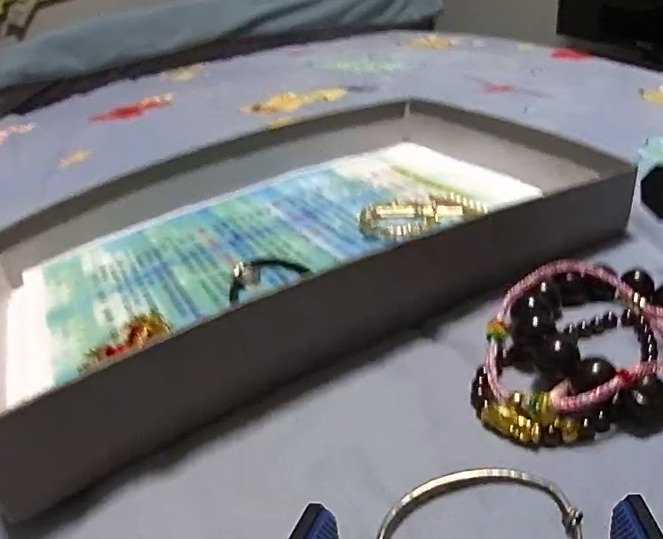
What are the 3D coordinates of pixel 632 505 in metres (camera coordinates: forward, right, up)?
(0.093, 0.061, -0.048)

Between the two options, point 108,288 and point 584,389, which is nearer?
point 584,389

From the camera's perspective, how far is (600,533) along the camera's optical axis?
0.351 ft

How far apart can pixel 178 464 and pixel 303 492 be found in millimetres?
40

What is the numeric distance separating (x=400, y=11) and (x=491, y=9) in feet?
3.575

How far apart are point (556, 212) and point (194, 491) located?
0.550 feet

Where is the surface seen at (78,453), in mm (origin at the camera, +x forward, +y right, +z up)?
(138, -75, -46)

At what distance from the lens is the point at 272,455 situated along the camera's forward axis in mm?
147

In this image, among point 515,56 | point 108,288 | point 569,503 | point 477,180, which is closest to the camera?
point 569,503

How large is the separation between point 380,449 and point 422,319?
0.201ft

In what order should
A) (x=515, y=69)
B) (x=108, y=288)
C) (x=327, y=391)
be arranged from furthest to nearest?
(x=515, y=69), (x=108, y=288), (x=327, y=391)

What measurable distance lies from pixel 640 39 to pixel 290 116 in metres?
1.335

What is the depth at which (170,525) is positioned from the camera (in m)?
0.131

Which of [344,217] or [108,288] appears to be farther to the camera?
[344,217]

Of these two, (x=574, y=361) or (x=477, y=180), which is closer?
(x=574, y=361)

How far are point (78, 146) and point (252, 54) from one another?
589 mm

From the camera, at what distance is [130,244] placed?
29.7 centimetres

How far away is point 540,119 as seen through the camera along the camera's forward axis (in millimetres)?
442

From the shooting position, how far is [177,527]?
0.130 meters

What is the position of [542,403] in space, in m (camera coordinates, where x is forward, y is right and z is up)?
(0.133, 0.055, -0.035)

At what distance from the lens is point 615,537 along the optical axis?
3.81 inches

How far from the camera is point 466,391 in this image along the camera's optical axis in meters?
0.159

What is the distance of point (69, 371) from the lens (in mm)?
197
